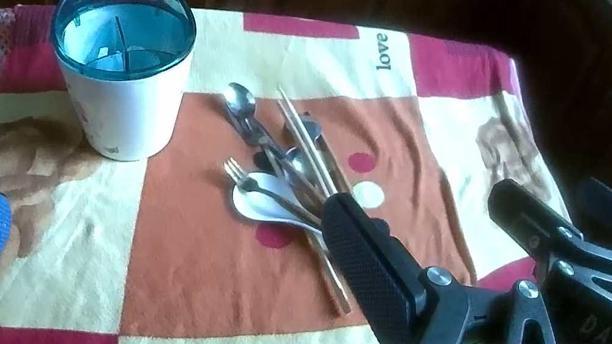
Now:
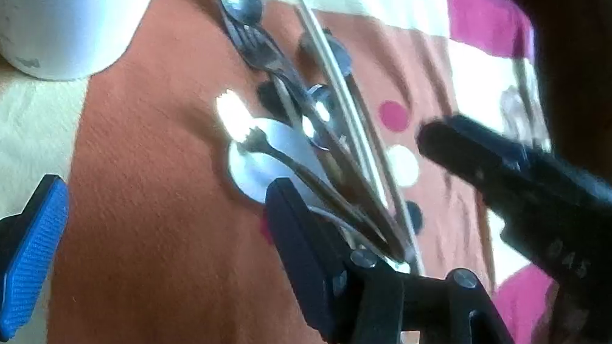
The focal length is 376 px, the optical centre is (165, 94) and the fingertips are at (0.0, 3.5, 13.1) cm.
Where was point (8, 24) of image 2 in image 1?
[101, 127]
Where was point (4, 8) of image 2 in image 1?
[99, 119]
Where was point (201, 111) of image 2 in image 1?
[216, 172]
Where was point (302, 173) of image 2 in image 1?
[282, 202]
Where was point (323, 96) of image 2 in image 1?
[299, 156]
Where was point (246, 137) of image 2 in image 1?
[243, 183]
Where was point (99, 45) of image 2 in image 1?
[153, 140]
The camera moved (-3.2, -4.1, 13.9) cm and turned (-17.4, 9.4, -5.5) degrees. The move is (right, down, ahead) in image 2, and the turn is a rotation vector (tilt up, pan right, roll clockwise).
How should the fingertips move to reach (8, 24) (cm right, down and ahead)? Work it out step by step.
Same point in image 1: (101, 127)
Lens distortion: too large to triangulate
Depth by eye ≈ 15.6 cm
Right of the camera ≈ -7.0 cm
Down from the camera ≈ -3.2 cm
Offset = (right, down, depth) − fingertips = (-7.0, -3.2, 15.6) − (0.0, 3.5, 13.1) = (-7.0, -6.7, 2.5) cm
Between the fingers? no
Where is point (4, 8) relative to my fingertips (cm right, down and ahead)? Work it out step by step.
Same point in image 1: (99, 119)
Lens distortion: too large to triangulate
Depth by eye ≈ 14.5 cm
Right of the camera ≈ -6.8 cm
Down from the camera ≈ -3.6 cm
Offset = (right, down, depth) − fingertips = (-6.8, -3.6, 14.5) − (0.0, 3.5, 13.1) = (-6.8, -7.1, 1.4) cm
Between the fingers? no
